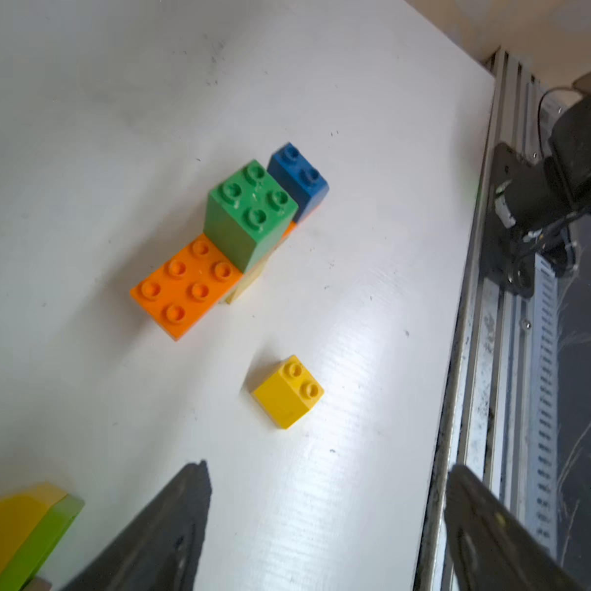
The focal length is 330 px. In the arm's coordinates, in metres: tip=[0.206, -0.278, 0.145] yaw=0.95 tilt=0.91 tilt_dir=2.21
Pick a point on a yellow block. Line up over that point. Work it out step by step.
Yellow block: pixel (290, 390)
Spot straight below the gripper: (250, 457)
Gap right in the picture ≈ 0.017 m
Gap up in the picture ≈ 0.037 m
Picture right, in the arm's axes = (cos(yaw), sin(yaw)) = (cos(0.95), sin(0.95)) = (0.582, 0.813)
Picture up, in the arm's axes = (-sin(yaw), cos(yaw)) = (-0.813, 0.582)
Move = gap right · picture right + gap up · picture up = 0.017 · (0.582, 0.813) + 0.037 · (-0.813, 0.582) = (-0.020, 0.035) m
Goal = tip + move = (0.206, -0.278) + (-0.020, 0.035) = (0.186, -0.243) m
Length of the move = √((-0.020)² + 0.035²) = 0.040 m
Lined up before moving (within 0.02 m)? 0.040 ≥ 0.02, so no
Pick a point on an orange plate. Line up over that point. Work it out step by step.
Orange plate: pixel (182, 290)
Spot straight below the gripper: (250, 457)
Gap right in the picture ≈ -0.051 m
Gap up in the picture ≈ 0.077 m
Picture right, in the arm's axes = (cos(yaw), sin(yaw)) = (cos(0.95), sin(0.95)) = (0.582, 0.813)
Picture up, in the arm's axes = (-sin(yaw), cos(yaw)) = (-0.813, 0.582)
Move = gap right · picture right + gap up · picture up = -0.051 · (0.582, 0.813) + 0.077 · (-0.813, 0.582) = (-0.092, 0.003) m
Goal = tip + move = (0.206, -0.278) + (-0.092, 0.003) = (0.114, -0.275) m
Length of the move = √((-0.092)² + 0.003²) = 0.092 m
Lined up before moving (within 0.02 m)? 0.092 ≥ 0.02, so no
